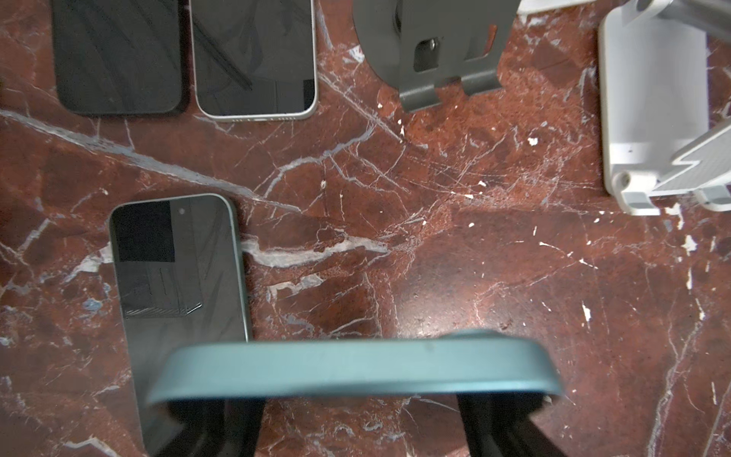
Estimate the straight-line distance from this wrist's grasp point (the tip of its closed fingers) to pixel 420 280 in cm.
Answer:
8.1

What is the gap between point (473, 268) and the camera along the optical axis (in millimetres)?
166

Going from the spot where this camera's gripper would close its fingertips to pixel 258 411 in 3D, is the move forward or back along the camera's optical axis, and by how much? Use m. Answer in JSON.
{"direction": "back", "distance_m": 0.025}

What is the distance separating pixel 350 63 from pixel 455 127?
0.075 m

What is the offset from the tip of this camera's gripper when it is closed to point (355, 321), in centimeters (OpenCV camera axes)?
(-0.6, 0.6, 6.9)

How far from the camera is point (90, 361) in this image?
0.158m

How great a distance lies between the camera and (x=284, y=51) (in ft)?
0.493

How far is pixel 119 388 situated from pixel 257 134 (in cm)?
17.2

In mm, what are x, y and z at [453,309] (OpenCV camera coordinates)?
(58, 50, 166)

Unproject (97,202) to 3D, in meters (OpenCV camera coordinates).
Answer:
(-0.162, -0.014, 0.156)

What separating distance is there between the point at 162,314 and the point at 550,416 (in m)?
0.255

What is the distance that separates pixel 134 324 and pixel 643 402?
332mm

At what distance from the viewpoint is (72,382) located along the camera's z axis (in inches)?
6.22

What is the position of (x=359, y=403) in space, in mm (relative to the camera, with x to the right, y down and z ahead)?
(-2, 106, 165)

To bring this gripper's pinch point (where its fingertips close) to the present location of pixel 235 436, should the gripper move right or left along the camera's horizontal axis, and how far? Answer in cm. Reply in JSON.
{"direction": "left", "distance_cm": 2.9}

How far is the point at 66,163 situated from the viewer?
154 millimetres

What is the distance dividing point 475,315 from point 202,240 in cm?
17.5

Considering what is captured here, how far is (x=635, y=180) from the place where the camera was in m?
0.146

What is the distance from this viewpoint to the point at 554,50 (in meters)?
0.164

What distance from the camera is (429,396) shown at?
7.3cm

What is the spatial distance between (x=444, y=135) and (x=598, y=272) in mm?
134

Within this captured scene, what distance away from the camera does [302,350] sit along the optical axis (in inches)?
1.80
